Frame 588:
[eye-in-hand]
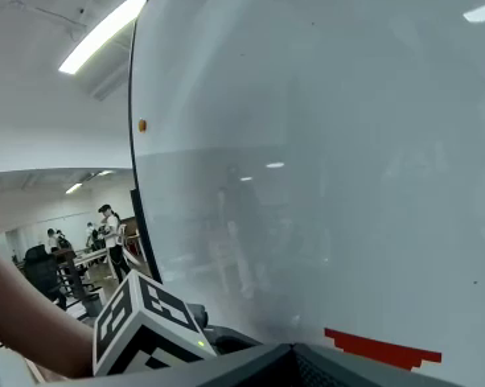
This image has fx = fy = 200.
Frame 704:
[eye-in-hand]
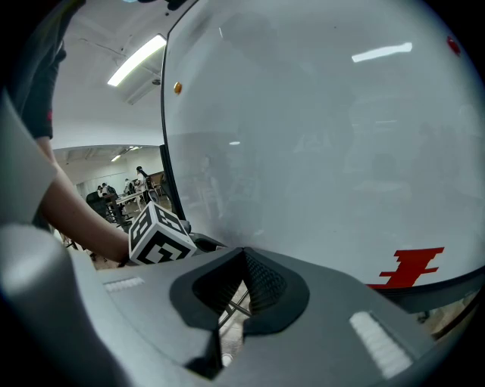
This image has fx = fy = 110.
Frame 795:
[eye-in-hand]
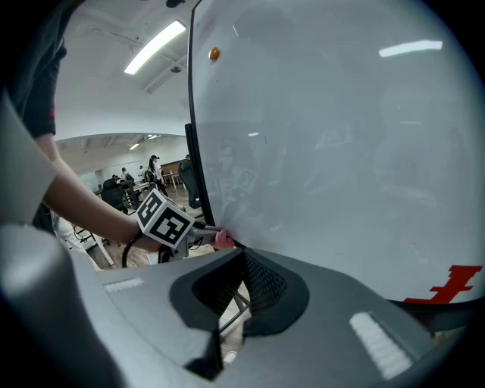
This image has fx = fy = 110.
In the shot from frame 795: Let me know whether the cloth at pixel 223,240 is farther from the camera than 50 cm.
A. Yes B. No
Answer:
B.
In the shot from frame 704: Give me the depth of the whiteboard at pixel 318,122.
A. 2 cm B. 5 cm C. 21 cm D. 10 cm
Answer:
D.
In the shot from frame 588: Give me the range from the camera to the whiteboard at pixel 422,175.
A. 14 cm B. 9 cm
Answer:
B.
